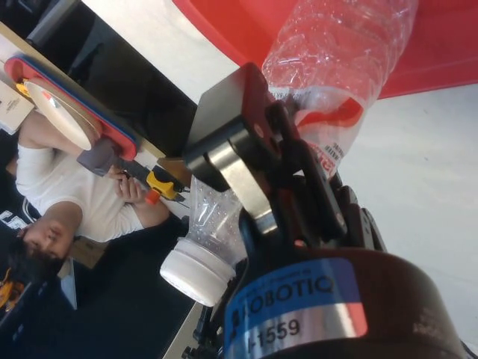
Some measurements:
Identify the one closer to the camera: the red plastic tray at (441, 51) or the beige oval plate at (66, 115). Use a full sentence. Out of the red plastic tray at (441, 51) and the beige oval plate at (66, 115), closest to the camera is the red plastic tray.
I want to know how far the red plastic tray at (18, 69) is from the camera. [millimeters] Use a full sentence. Measured from the camera, the red plastic tray at (18, 69) is 1164 mm away.
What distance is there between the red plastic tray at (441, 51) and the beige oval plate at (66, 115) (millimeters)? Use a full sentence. The red plastic tray at (441, 51) and the beige oval plate at (66, 115) sit about 1092 mm from each other.
